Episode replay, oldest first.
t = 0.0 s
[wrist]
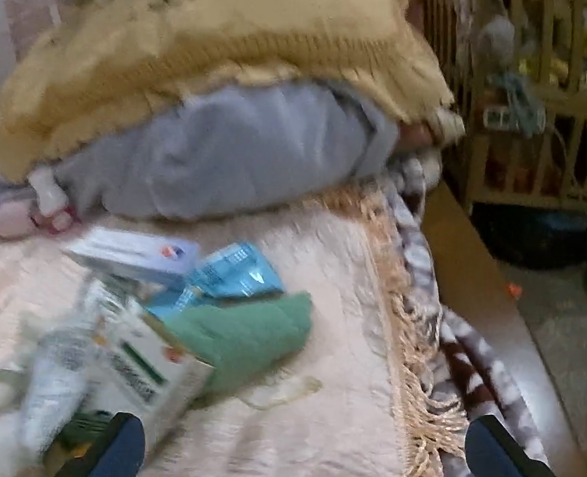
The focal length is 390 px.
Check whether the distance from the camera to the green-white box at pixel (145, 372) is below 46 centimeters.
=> Yes
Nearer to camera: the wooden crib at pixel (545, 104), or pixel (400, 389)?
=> Pixel (400, 389)
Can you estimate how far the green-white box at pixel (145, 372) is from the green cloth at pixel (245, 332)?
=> 7.4 centimeters
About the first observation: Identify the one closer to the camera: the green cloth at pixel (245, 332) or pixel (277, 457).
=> Pixel (277, 457)
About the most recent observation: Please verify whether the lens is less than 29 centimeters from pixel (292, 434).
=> Yes
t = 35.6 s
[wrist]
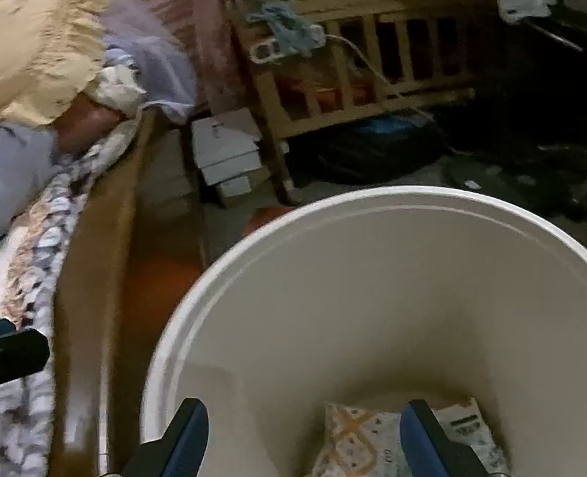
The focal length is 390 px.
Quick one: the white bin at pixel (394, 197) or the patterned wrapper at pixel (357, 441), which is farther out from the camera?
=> The patterned wrapper
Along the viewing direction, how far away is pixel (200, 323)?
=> 22.0 centimeters
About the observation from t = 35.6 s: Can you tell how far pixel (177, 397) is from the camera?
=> 18.7 centimeters
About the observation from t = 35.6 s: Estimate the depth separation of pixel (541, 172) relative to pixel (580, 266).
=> 74.3 centimeters
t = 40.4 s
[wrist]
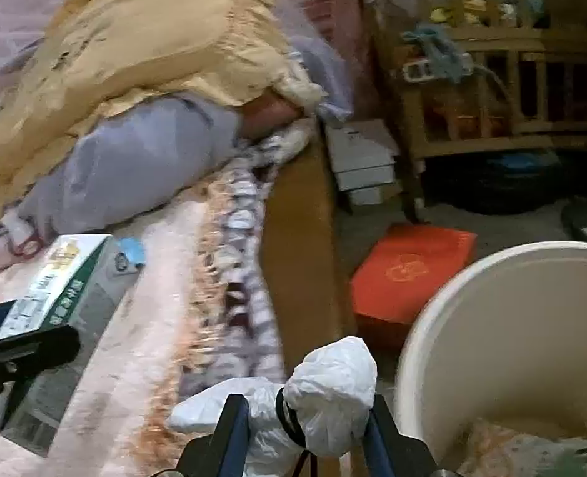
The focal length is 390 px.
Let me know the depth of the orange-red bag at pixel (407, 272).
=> 78.6 centimeters
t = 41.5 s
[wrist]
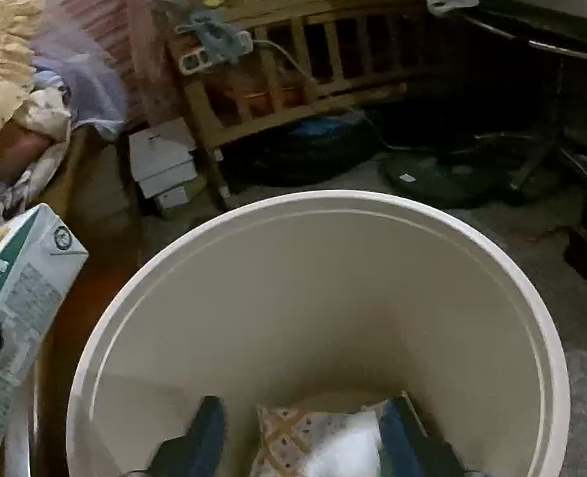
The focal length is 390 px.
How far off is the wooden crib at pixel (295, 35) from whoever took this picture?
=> 88.1 centimeters
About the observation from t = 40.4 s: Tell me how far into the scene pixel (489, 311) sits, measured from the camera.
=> 26.8 centimeters
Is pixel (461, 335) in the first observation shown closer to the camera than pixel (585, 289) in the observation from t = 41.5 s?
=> Yes
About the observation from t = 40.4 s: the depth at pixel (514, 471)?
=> 28.4 centimeters
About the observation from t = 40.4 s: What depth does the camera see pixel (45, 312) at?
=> 15.9 centimeters
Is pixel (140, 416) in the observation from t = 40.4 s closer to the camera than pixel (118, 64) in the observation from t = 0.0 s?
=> Yes
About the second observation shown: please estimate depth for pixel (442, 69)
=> 95.0 centimeters
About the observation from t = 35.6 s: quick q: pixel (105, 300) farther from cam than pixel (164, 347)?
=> Yes
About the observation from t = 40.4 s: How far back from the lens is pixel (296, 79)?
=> 51.5 centimeters
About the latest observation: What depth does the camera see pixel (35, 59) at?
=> 52.3 centimeters
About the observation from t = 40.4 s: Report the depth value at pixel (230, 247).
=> 35.2 centimeters
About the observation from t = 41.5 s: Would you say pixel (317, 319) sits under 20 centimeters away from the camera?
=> No
